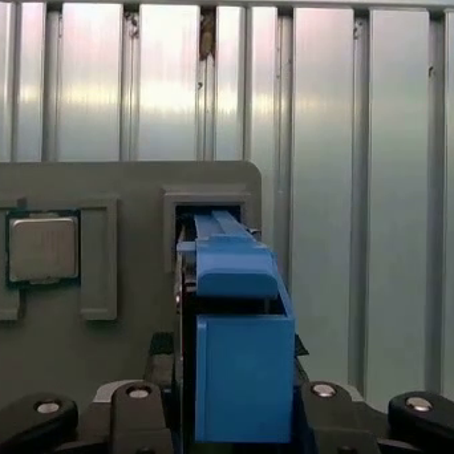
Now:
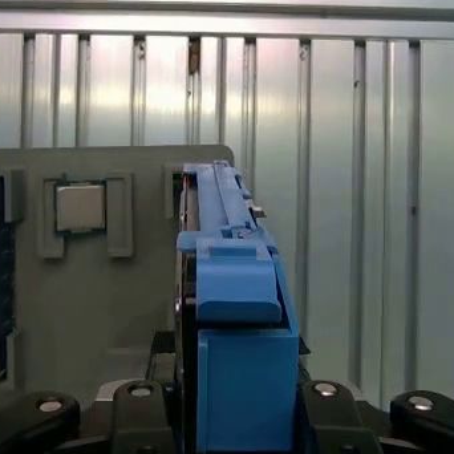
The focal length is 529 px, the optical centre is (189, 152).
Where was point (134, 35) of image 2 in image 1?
[124, 4]
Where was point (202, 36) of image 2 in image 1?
[218, 5]
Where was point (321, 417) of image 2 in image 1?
on the gripper
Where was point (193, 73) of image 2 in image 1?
[205, 58]
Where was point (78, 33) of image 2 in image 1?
[47, 1]
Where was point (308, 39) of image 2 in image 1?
[365, 9]
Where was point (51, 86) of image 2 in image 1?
[8, 78]
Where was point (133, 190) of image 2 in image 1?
[119, 224]
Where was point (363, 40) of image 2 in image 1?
[441, 11]
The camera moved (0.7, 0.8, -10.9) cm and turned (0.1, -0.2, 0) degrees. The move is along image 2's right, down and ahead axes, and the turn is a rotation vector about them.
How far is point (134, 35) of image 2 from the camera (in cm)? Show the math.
Match in image 1: (124, 4)
Lens distortion: small
Corrected for the turn = (124, 4) rotated by (-0.1, 0.2, 0) degrees = (126, 5)
Shift in y = 5 - 35 = -30 px
Pixels from centre = 5 - 152 = -147 px
Depth = (focal length * move down - pixels from centre * move ahead) / shift = (529 * 0.8 - (-147) * (-10.9)) / (-30) = (423.2 - 1602.3) / (-30) = -1179.1 / (-30) = 39.3 cm
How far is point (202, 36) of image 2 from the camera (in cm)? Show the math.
Match in image 1: (218, 5)
Lens distortion: small
Corrected for the turn = (218, 5) rotated by (-0.1, 0.2, 0) degrees = (220, 6)
Shift in y = 6 - 36 = -30 px
Pixels from centre = 6 - 152 = -146 px
Depth = (focal length * move down - pixels from centre * move ahead) / shift = (529 * 0.8 - (-146) * (-10.9)) / (-30) = (423.2 - 1591.4) / (-30) = -1168.2 / (-30) = 38.9 cm
